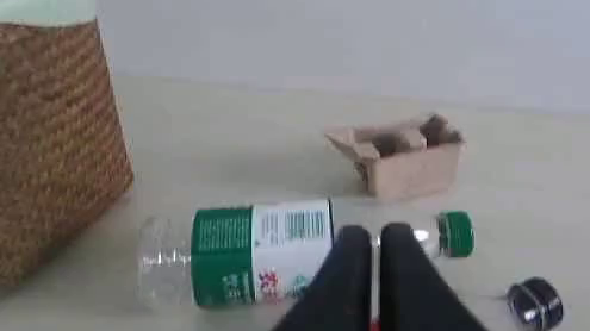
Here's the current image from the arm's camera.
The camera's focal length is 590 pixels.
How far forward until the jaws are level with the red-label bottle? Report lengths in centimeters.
18.2

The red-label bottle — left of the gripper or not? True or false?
false

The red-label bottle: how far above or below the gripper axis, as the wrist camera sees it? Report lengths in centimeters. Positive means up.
-15.8

